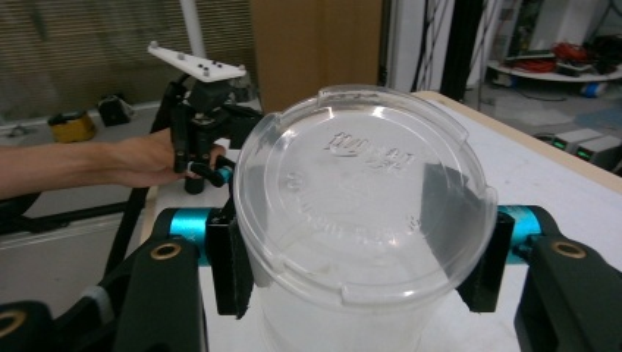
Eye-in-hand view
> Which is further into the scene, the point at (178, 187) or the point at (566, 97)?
the point at (566, 97)
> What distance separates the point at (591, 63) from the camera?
approximately 229 centimeters
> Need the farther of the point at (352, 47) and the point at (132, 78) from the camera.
the point at (132, 78)
